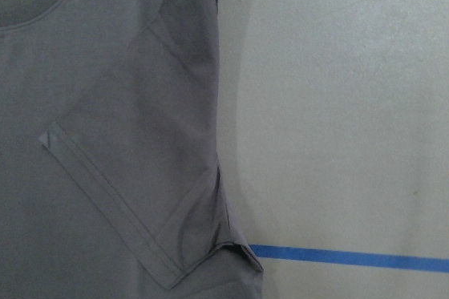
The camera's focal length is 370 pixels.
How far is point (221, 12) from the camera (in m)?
0.30
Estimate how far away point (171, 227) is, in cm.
30.3
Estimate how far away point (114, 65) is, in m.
0.32
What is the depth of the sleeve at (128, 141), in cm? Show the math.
Real size ≈ 14.6 cm
Opposite edges: (52, 155), (214, 127)
Apparent size = sqrt((214 - 52)^2 + (155 - 127)^2) = 164 px
Depth = focal length * real size / apparent size = 370 * 14.6 / 164 = 32.9 cm
